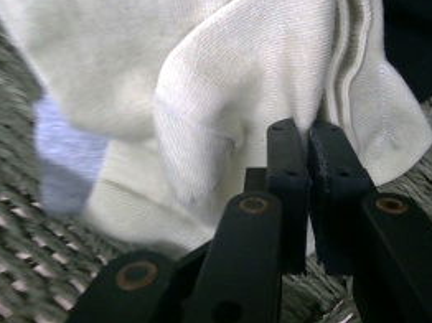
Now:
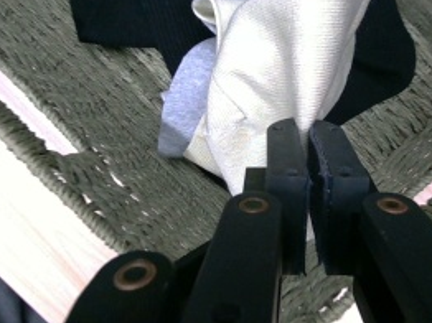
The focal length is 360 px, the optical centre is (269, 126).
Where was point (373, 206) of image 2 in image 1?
on the gripper
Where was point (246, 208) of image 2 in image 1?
on the gripper
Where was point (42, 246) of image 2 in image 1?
out of view
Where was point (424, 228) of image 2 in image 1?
on the gripper
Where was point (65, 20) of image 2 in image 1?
out of view
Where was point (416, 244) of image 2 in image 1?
on the gripper
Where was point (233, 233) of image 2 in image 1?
on the gripper
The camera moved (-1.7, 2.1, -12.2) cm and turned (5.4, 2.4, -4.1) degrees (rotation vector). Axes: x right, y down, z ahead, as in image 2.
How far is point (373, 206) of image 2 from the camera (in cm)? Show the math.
Same point in image 1: it moves with the camera, so can't triangulate
Estimated depth: about 7.2 cm
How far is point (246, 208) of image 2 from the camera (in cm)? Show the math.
Same point in image 1: it moves with the camera, so can't triangulate
Estimated depth: about 7.2 cm
